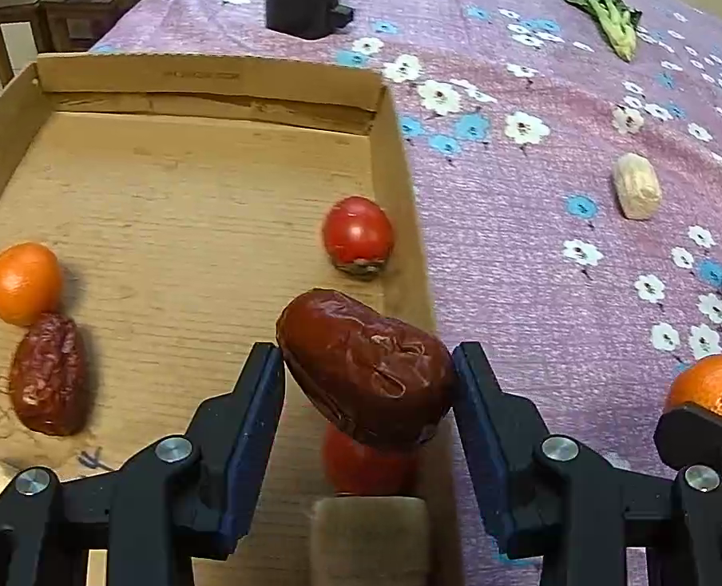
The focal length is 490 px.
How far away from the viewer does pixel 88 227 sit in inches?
7.73

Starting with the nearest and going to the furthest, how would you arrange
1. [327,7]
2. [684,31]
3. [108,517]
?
[108,517] → [327,7] → [684,31]

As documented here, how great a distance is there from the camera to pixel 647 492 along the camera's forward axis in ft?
0.23

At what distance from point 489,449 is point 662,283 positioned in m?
0.20

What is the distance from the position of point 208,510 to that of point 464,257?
17.7 cm

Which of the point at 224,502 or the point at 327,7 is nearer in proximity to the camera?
the point at 224,502

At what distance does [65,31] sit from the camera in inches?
40.09

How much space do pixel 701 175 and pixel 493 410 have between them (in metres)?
0.30

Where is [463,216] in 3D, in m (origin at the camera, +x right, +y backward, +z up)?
(0.051, -0.241, 0.038)

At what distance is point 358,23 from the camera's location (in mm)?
349

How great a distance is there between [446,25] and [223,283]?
306mm

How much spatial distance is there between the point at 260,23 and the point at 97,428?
1.010 feet

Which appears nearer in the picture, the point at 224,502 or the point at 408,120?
the point at 224,502

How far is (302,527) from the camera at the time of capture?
148mm

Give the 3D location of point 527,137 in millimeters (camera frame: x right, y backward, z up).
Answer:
(102, -277, 93)

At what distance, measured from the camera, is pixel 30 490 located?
2.59 inches

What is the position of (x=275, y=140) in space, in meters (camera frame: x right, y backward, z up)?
(-0.046, -0.249, 0.080)

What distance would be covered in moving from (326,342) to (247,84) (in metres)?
0.18

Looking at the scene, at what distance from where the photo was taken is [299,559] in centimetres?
14.2

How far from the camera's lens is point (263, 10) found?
342 mm

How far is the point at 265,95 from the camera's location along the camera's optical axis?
241 mm

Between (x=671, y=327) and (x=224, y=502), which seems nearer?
(x=224, y=502)

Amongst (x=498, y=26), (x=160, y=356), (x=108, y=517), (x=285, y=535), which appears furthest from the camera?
(x=498, y=26)
